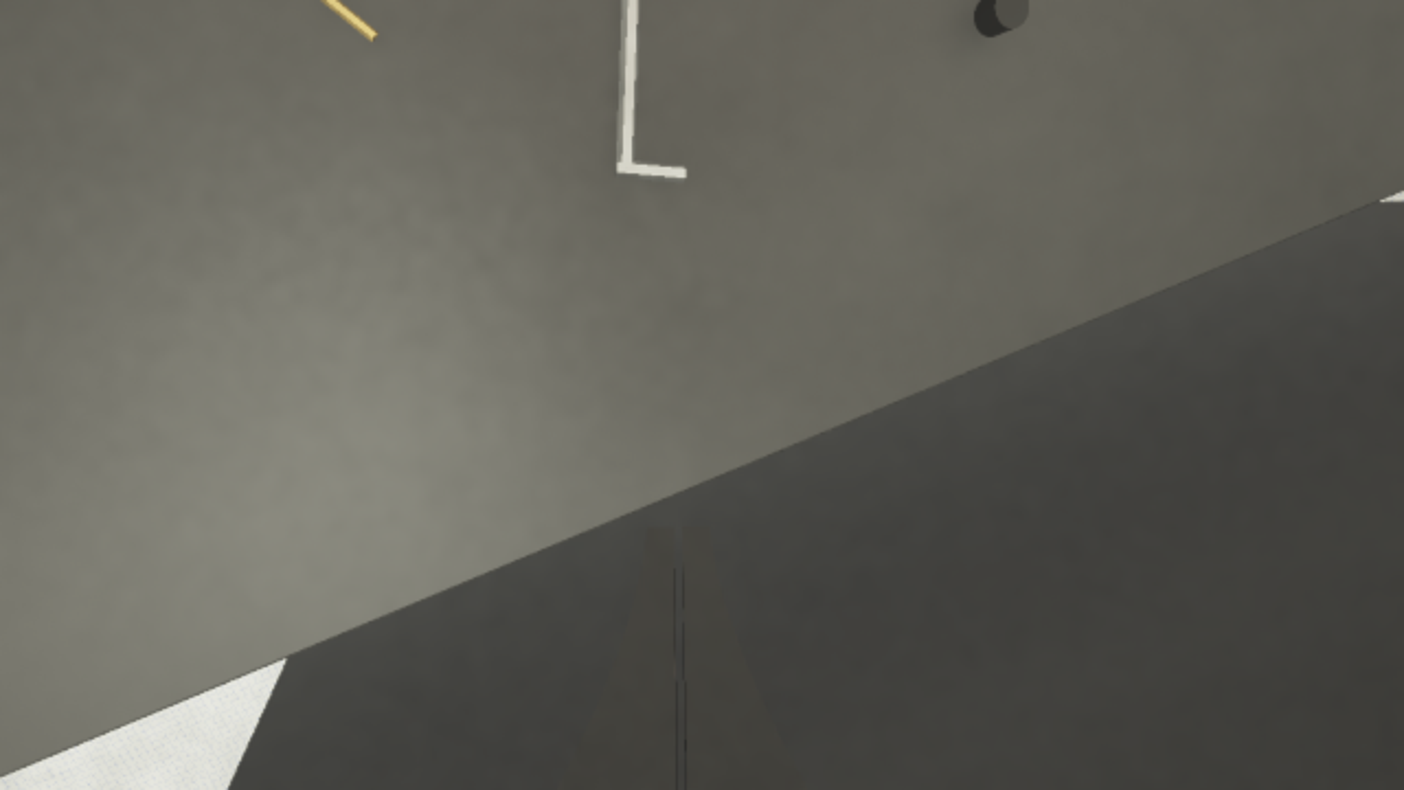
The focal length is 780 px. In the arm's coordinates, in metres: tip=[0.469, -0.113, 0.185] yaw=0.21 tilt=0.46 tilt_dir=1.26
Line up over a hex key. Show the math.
Hex key: at (628, 106)
Spot straight below the gripper: (537, 347)
Gap right in the image: about 0.045 m
Gap up in the image: about 0.109 m
Image right, in the arm's axes = (cos(yaw), sin(yaw)) = (cos(0.21), sin(0.21)) = (0.978, 0.208)
Image up, in the arm's axes = (-sin(yaw), cos(yaw)) = (-0.208, 0.978)
Move = gap right * image right + gap up * image up = 0.045 * (0.978, 0.208) + 0.109 * (-0.208, 0.978) = (0.021, 0.116) m
Goal = tip + move = (0.469, -0.113) + (0.021, 0.116) = (0.490, 0.003) m
Length of the move = sqrt(0.021^2 + 0.116^2) = 0.118 m
Lined up already (within 0.02 m)? 0.118 >= 0.02, so no
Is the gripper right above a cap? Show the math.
Cap: at (999, 16)
Spot straight below the gripper: (537, 347)
Gap right in the image: about 0.228 m
Gap up in the image: about 0.156 m
Image right, in the arm's axes = (cos(yaw), sin(yaw)) = (cos(0.21), sin(0.21)) = (0.978, 0.208)
Image up, in the arm's axes = (-sin(yaw), cos(yaw)) = (-0.208, 0.978)
Move = gap right * image right + gap up * image up = 0.228 * (0.978, 0.208) + 0.156 * (-0.208, 0.978) = (0.191, 0.200) m
Goal = tip + move = (0.469, -0.113) + (0.191, 0.200) = (0.660, 0.087) m
Length of the move = sqrt(0.191^2 + 0.200^2) = 0.277 m
Lined up (within 0.02 m)? 0.277 >= 0.02, so no
